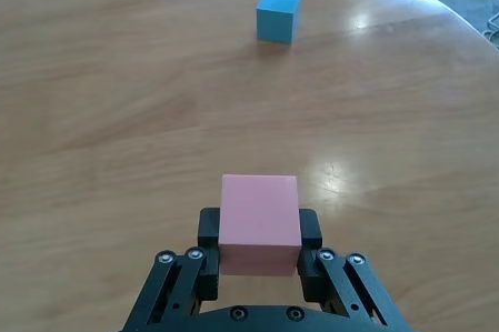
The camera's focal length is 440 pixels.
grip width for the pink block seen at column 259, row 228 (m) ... 0.029
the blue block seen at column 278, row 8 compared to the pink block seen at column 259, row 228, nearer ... pink block
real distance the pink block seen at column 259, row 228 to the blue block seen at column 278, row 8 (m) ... 0.223
